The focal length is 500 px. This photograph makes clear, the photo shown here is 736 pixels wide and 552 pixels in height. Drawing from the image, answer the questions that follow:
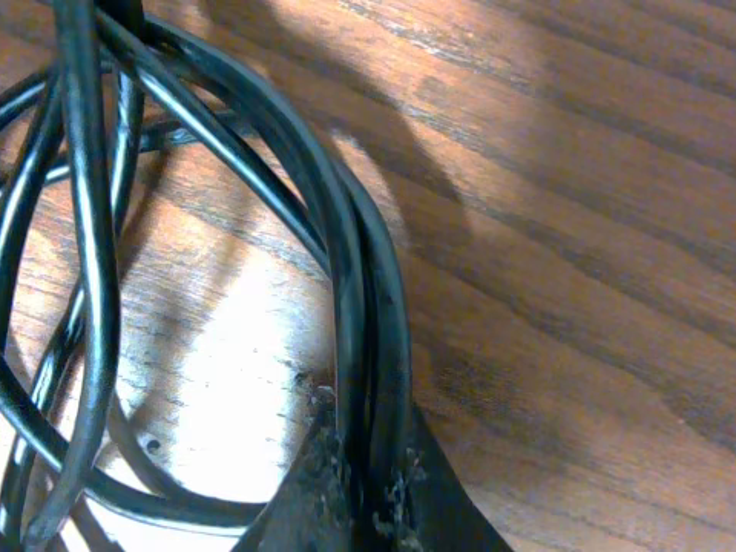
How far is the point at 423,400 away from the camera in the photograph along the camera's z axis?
0.324 ft

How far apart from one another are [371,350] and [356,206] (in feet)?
0.082

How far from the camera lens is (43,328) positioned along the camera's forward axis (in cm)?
10.3

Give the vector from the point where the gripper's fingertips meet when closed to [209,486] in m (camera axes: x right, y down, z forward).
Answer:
(-0.031, 0.009, 0.008)

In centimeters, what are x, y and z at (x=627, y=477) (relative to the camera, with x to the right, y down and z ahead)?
(5.1, 3.9, 9.7)

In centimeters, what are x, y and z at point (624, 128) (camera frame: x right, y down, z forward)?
(4.8, -2.8, 9.3)

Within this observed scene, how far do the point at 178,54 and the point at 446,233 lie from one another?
0.195 feet

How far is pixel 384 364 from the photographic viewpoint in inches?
3.35

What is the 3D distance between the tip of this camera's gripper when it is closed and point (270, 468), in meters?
0.020

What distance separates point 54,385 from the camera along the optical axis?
0.101 metres

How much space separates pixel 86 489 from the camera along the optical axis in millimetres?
98

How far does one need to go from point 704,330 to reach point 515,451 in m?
0.042

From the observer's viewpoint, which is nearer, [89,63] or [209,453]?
[89,63]

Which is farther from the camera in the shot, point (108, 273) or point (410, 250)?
point (410, 250)

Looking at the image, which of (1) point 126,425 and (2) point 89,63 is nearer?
(2) point 89,63

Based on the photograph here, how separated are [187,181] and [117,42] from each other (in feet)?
0.088

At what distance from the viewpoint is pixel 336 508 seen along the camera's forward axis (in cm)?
6.9

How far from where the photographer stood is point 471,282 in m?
0.097

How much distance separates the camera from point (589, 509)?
9.8 cm

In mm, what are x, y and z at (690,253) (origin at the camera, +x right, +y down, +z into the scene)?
(61, -4, 94)

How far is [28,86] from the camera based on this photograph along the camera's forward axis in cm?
9.5

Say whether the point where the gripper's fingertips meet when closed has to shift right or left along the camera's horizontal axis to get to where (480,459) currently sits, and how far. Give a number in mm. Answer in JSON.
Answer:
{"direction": "right", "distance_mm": 24}

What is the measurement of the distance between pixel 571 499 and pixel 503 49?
8.8cm

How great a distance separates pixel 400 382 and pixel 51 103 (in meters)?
0.082
